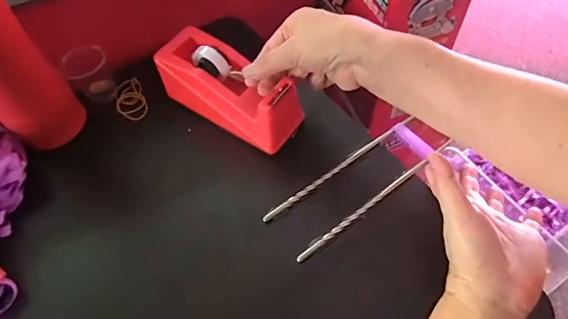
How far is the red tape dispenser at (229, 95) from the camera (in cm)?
42.4
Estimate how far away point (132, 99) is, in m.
0.474
